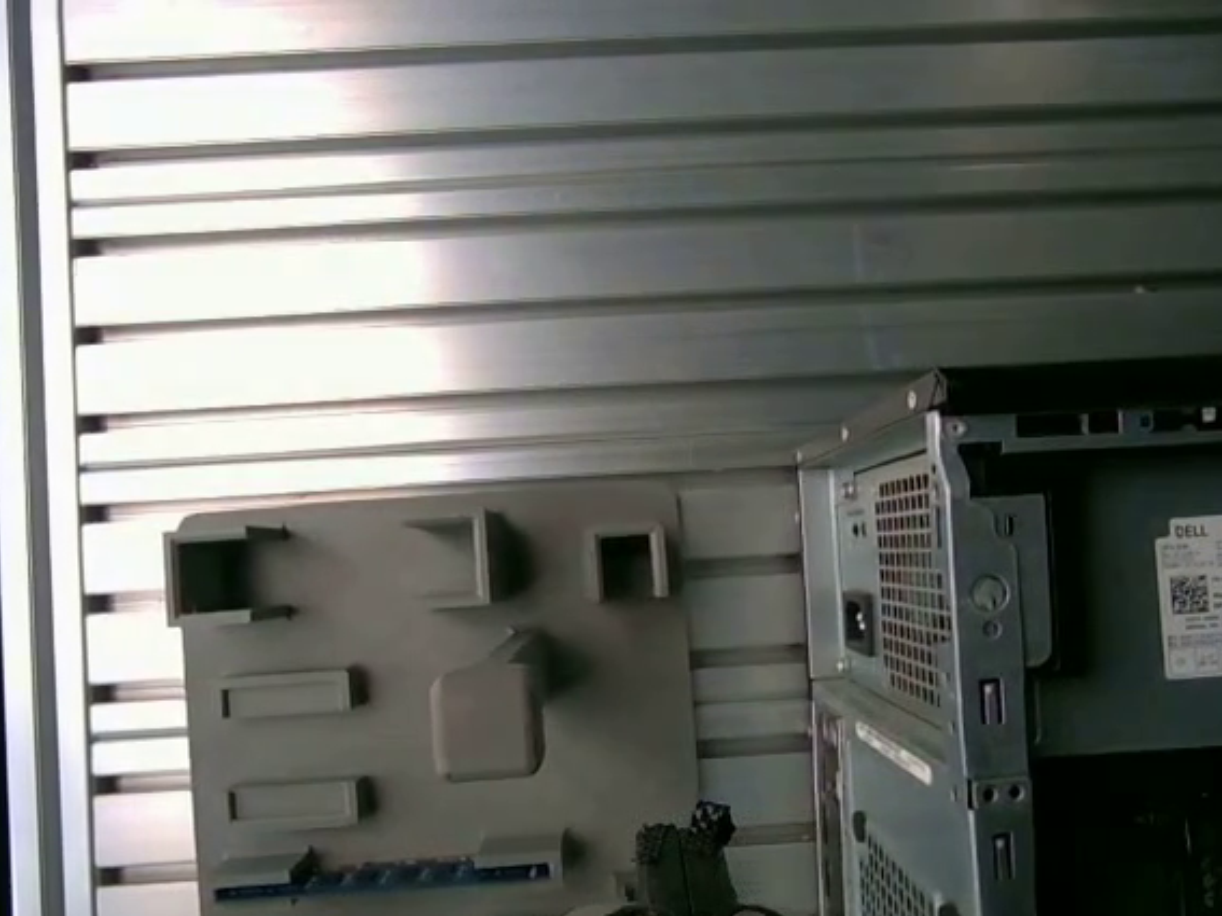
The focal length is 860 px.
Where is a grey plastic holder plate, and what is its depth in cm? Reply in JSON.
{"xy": [309, 701], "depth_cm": 36.0}
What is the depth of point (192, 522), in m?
0.368
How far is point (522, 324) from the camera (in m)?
0.382
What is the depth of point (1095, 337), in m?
0.386
